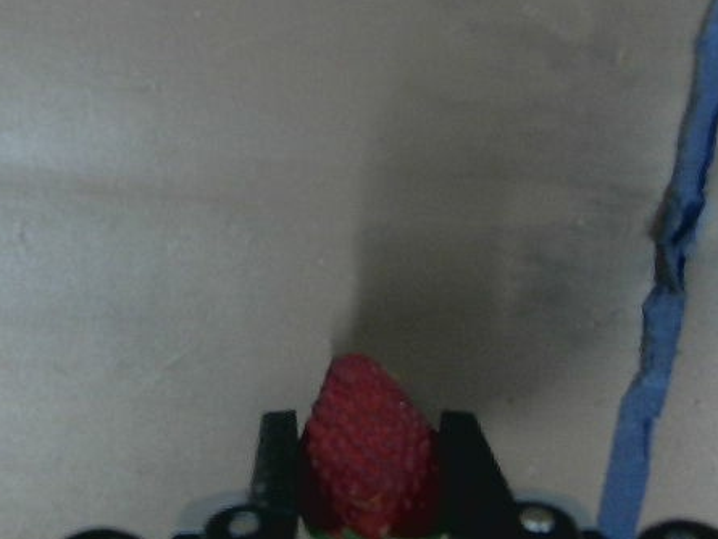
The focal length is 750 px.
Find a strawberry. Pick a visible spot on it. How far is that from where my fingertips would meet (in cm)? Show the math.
Where the fingertips would meet: at (369, 460), depth ≈ 16.0 cm
Strawberry: at (368, 472), depth ≈ 13.7 cm
Ahead = object depth - fingertip depth = 13.7 - 16.0 = -2.3 cm
Right of the fingertips ≈ -0.2 cm
Down from the fingertips ≈ -0.6 cm
Distance = sqrt(ahead^2 + right^2 + down^2) = sqrt((-2.3)^2 + (-0.2)^2 + (-0.6)^2) = 2.4 cm
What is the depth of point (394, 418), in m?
0.146
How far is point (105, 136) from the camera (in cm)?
16.0
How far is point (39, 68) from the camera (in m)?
0.156
